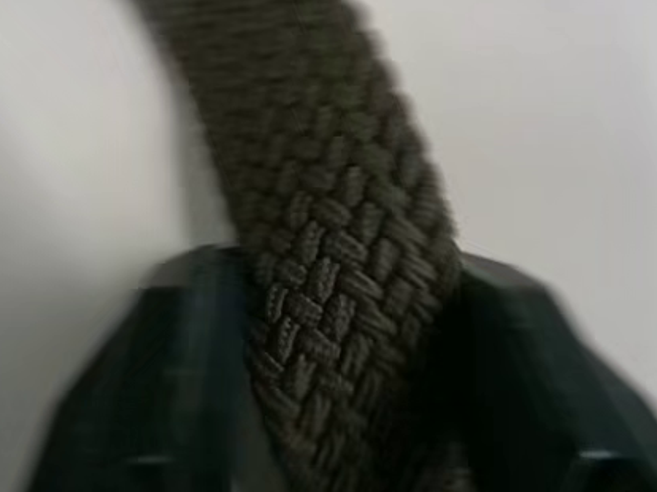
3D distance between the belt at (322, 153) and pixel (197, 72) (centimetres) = 2.5
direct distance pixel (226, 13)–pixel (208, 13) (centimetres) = 0.3
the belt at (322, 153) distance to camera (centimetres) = 8.0
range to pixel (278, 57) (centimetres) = 8.5
